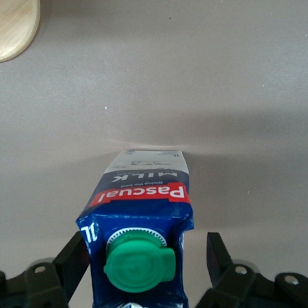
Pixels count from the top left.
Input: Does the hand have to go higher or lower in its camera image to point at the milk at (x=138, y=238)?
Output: Up
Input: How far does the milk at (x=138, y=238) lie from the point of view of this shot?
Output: 13 centimeters
